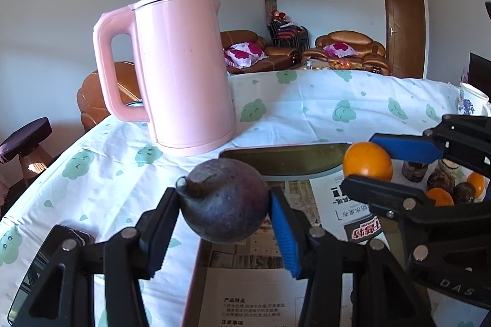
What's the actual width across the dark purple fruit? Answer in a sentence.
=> It's about 4.8 cm across.
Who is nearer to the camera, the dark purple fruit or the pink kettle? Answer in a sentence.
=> The dark purple fruit is closest.
